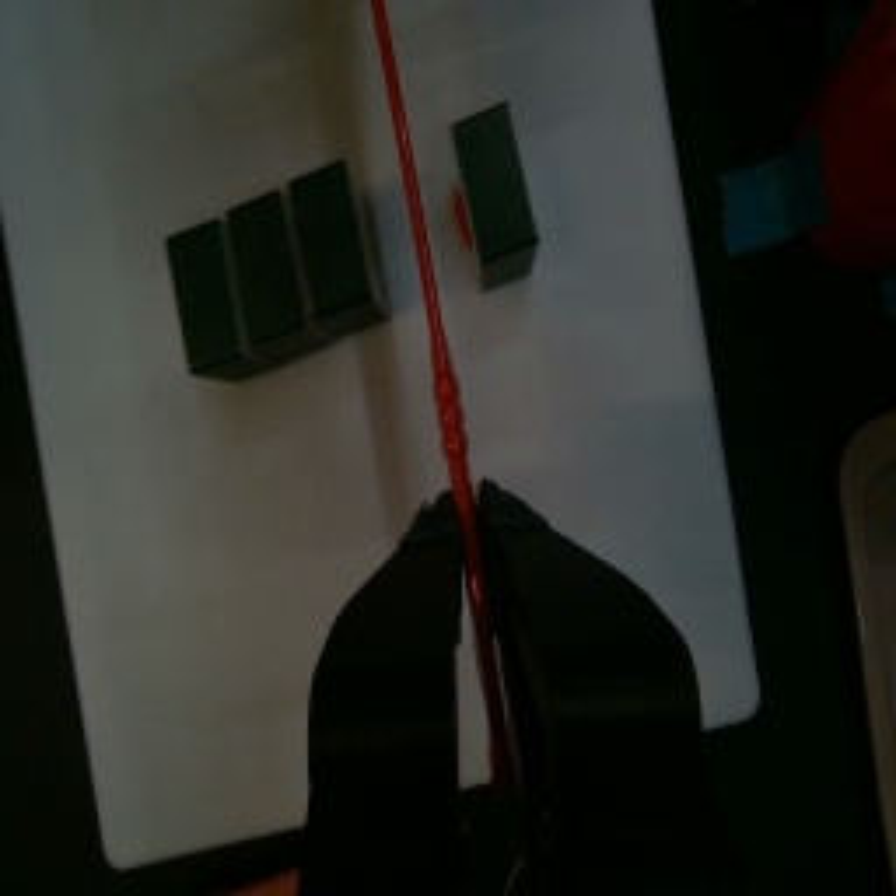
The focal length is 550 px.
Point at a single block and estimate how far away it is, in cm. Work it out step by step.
Position in the image: (495, 194)
Endpoints: (468, 201), (527, 189)
Size in pixels = √((527 − 468)² + (201 − 189)²) = 60 px
True size ≈ 1.8 cm
Depth = focal length × true size / size in pixels = 550 × 1.8 / 60 = 16.5 cm
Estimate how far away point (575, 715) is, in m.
0.071
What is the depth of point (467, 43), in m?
0.199
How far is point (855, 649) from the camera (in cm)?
19.5
